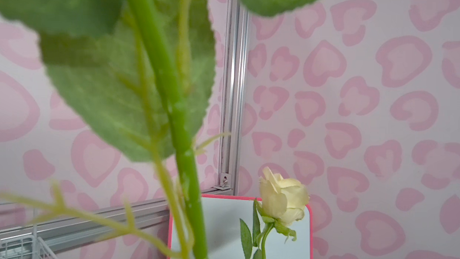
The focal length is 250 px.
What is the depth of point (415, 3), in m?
0.38
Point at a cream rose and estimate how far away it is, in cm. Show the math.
Pixel: (283, 193)
Edge pixels: (259, 189), (303, 208)
Size in the image = √((303 - 259)² + (208 - 189)²) = 48 px
True size ≈ 5.6 cm
Distance from the camera = focal length × true size / size in the image = 250 × 5.6 / 48 = 29.2 cm
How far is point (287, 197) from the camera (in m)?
0.29
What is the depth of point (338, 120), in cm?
45.3
